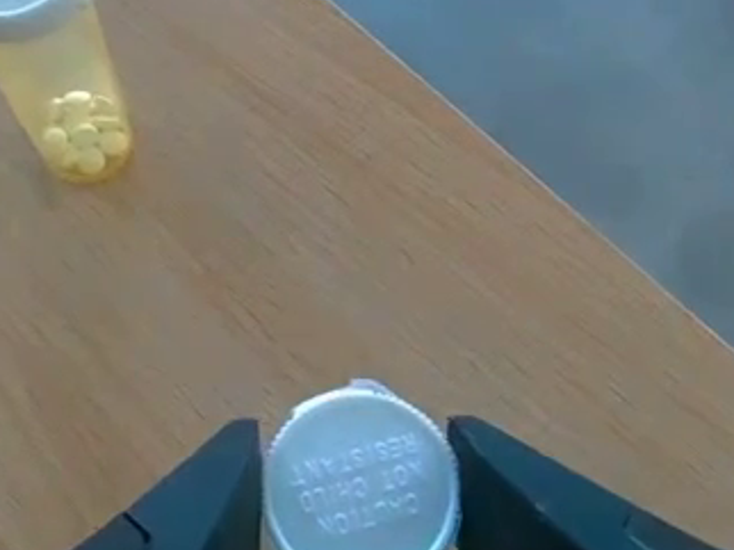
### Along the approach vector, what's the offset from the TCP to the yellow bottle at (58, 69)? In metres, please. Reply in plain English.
The fingertips would come level with the yellow bottle at (58, 69) after a forward move of 0.057 metres.

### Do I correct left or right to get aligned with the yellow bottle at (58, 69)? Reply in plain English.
Measured against the claw, the yellow bottle at (58, 69) lies left.

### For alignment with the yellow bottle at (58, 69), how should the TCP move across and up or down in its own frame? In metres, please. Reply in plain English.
To center the yellow bottle at (58, 69) on the tool axis, the gripper moves 0.057 metres to the left and 0.051 metres up.

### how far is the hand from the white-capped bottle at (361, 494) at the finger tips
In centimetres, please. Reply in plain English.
The white-capped bottle at (361, 494) lies roughly 1.3 centimetres from the fingertips.

